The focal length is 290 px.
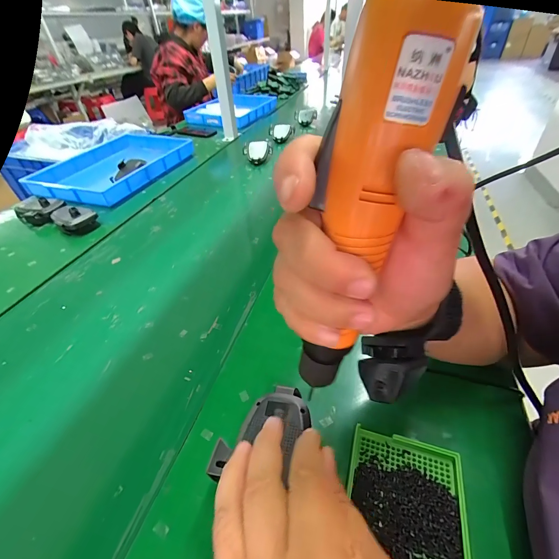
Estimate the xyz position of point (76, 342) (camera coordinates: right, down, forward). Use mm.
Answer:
(-294, 91, 423)

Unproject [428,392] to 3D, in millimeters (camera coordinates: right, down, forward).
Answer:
(160, 122, 313)

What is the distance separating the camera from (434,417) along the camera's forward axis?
0.989 feet

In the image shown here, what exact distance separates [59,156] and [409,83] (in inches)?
52.78

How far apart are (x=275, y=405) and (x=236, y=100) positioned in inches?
55.31

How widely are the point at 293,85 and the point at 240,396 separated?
157.3 centimetres

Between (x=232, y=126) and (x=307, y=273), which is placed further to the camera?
(x=232, y=126)

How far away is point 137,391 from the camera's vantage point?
36.5 cm

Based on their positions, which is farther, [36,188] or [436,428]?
[36,188]

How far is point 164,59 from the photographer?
1.26 metres

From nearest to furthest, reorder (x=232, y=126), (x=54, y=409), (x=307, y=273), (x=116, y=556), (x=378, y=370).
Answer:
(x=307, y=273)
(x=378, y=370)
(x=116, y=556)
(x=54, y=409)
(x=232, y=126)

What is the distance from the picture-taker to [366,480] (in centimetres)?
25.5

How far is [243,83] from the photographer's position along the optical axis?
153.6 centimetres

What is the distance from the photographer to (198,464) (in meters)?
0.29

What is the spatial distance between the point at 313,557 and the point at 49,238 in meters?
0.76

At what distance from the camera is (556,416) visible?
7.76 inches

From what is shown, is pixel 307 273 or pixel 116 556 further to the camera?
pixel 116 556

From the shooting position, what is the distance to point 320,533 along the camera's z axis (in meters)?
0.13

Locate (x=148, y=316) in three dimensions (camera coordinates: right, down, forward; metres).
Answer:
(-0.204, 0.057, 0.454)

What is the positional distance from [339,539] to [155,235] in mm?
622

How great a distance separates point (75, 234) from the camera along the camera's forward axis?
2.111 ft

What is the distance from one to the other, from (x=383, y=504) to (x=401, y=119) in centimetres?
28.3

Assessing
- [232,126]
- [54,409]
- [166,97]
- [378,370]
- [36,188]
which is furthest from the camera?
[166,97]
